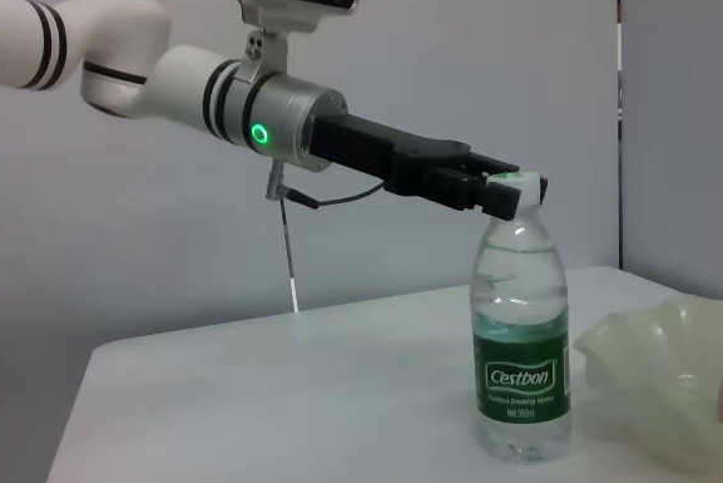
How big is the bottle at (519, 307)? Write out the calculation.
Physical size ≈ 17.9 cm
Endpoints: (515, 174), (524, 462)
Apparent size = √((524 − 515)² + (462 − 174)²) = 288 px
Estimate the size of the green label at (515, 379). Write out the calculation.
Physical size ≈ 5.6 cm
Endpoints: (476, 381), (567, 377)
Apparent size = √((567 − 476)² + (381 − 377)²) = 91 px
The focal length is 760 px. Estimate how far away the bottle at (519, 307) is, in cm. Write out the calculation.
Distance = focal length × physical size ÷ apparent size = 760 × 17.9 ÷ 288 = 47.2 cm
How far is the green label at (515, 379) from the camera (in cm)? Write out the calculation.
Distance = focal length × physical size ÷ apparent size = 760 × 5.6 ÷ 91 = 46.8 cm
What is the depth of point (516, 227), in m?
0.451
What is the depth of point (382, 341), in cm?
72.9
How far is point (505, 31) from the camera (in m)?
0.838
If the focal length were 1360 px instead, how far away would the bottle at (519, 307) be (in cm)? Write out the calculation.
Distance = focal length × physical size ÷ apparent size = 1360 × 17.9 ÷ 288 = 84.5 cm
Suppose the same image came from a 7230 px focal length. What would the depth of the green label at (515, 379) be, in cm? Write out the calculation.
Distance = focal length × physical size ÷ apparent size = 7230 × 5.6 ÷ 91 = 444.9 cm
